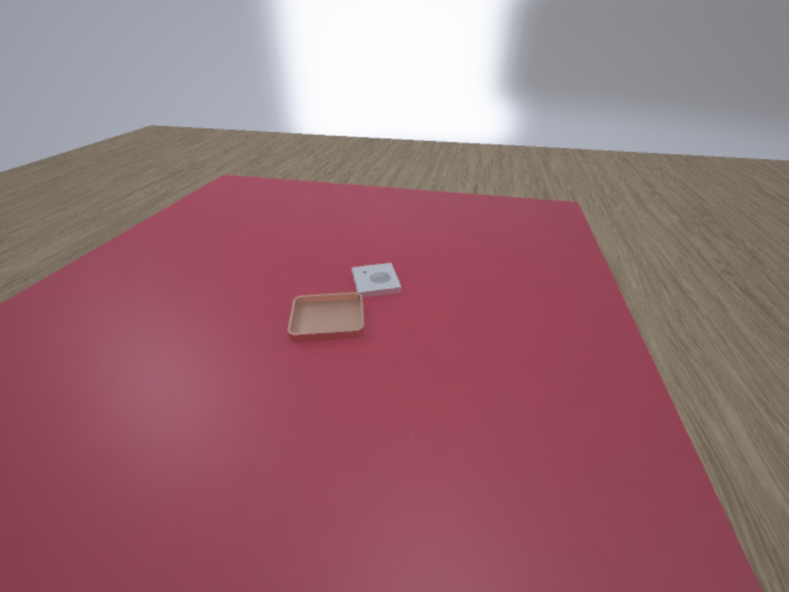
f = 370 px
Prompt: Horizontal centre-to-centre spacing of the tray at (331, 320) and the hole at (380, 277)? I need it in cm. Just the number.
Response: 9.8

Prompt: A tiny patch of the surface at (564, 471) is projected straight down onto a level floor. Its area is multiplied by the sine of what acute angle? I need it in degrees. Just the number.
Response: 90

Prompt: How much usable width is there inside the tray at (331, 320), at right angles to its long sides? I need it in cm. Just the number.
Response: 6.7

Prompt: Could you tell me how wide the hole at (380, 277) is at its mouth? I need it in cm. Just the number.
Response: 2.9

